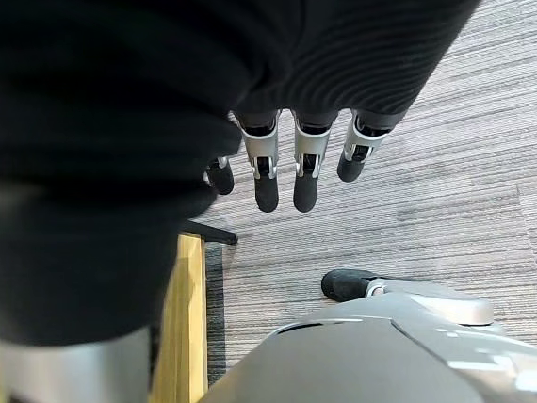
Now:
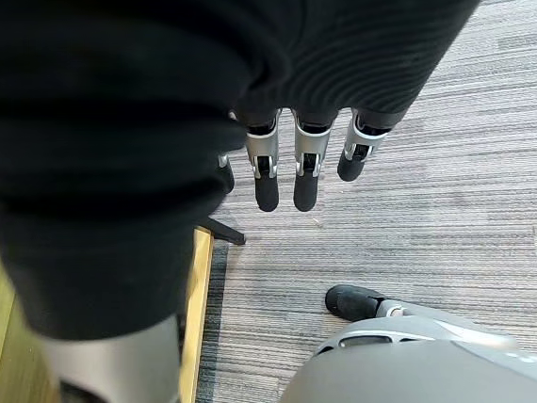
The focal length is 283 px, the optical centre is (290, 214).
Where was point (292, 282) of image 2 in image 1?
[288, 274]
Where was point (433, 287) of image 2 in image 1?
[425, 260]
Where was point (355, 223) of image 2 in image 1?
[342, 207]
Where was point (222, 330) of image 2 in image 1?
[227, 328]
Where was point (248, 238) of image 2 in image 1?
[240, 236]
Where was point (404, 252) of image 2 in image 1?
[393, 229]
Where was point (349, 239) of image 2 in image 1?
[337, 224]
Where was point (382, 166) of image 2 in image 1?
hidden
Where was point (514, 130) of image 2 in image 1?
[489, 91]
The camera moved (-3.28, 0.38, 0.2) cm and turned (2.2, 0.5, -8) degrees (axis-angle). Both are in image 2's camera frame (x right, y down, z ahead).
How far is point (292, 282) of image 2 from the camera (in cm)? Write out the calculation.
In image 1: (288, 274)
Lens distortion: small
Corrected for the turn = (288, 274) rotated by (-2.2, -0.5, 8) degrees = (276, 284)
Disparity in x = 276 - 292 = -16 px
Pixels from centre = 276 - 290 = -14 px
Depth = (focal length · move right - pixels from centre · move ahead) / disparity = (283 · (-3.28) - (-14) · 0.2) / (-16) = (-928.24 - (-2.8)) / (-16) = -925.44 / (-16) = 57.8 cm
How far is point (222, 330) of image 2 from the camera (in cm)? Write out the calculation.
In image 1: (227, 328)
Lens distortion: small
Corrected for the turn = (227, 328) rotated by (-2.2, -0.5, 8) degrees = (207, 331)
Disparity in x = 207 - 222 = -15 px
Pixels from centre = 207 - 290 = -83 px
Depth = (focal length · move right - pixels from centre · move ahead) / disparity = (283 · (-3.28) - (-83) · 0.2) / (-15) = (-928.24 - (-16.6)) / (-15) = -911.64 / (-15) = 60.8 cm
